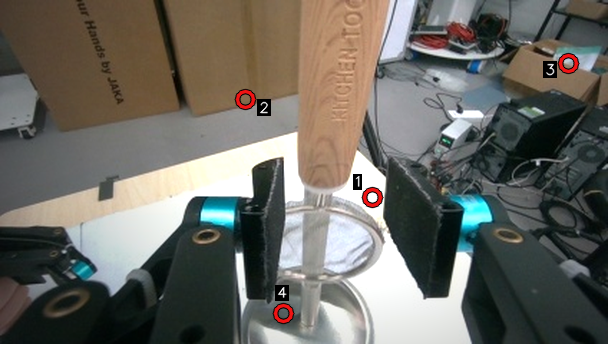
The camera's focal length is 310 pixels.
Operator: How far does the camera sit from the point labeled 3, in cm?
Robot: 200
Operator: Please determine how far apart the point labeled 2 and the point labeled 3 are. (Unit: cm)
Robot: 209
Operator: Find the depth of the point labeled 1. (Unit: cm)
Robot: 51
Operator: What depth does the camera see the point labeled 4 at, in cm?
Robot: 35
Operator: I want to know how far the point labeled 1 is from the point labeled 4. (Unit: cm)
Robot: 24
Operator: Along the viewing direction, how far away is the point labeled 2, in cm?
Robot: 190
